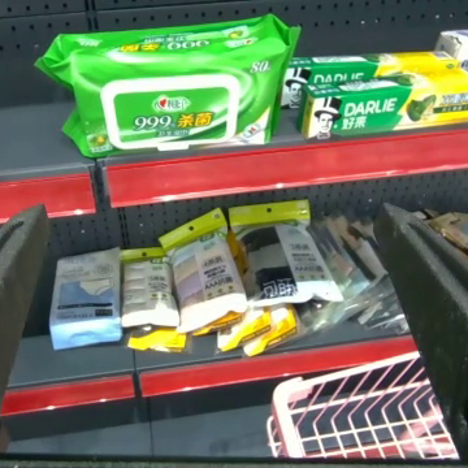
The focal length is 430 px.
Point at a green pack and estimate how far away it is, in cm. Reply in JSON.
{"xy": [176, 86], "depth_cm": 35.0}
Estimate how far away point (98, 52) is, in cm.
34.6
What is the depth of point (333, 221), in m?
0.882
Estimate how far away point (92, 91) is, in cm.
35.1
